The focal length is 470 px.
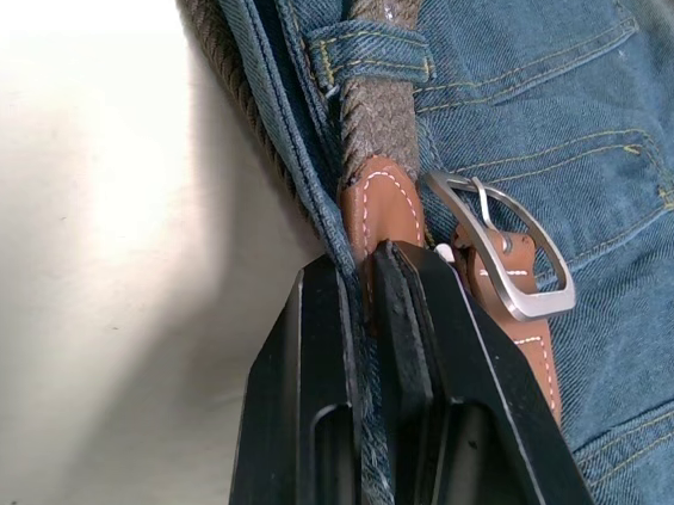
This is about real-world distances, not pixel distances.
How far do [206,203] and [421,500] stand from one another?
7.6 cm

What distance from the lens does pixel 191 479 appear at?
0.100m

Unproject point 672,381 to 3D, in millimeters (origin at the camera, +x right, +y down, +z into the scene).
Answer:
(127, 49, 180)

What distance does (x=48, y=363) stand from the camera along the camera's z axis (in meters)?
0.093

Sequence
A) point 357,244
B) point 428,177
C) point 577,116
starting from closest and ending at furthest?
point 357,244
point 428,177
point 577,116

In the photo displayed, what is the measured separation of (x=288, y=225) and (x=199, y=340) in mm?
34

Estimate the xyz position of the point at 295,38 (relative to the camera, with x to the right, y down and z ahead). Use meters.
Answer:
(-0.009, -0.045, 0.098)

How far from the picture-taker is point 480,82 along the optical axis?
15.8cm

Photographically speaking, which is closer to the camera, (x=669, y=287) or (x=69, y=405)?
(x=69, y=405)

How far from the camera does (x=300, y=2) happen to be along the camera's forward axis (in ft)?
0.326

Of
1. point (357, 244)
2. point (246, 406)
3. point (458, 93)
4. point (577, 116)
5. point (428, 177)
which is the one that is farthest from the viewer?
point (577, 116)

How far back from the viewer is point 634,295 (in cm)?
17.7

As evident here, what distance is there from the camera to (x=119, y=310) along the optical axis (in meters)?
0.100

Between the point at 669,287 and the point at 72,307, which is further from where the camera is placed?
the point at 669,287

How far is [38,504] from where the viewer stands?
88 mm

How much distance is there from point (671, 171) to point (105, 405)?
0.242m

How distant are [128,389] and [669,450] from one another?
18.2 centimetres

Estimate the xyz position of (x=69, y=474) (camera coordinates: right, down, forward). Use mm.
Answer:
(-51, 42, 91)

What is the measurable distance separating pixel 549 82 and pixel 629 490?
0.147 meters

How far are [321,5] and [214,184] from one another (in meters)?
0.047

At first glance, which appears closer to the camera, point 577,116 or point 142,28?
point 142,28

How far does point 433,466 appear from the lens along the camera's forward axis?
0.065 m

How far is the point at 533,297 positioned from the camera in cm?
10.6
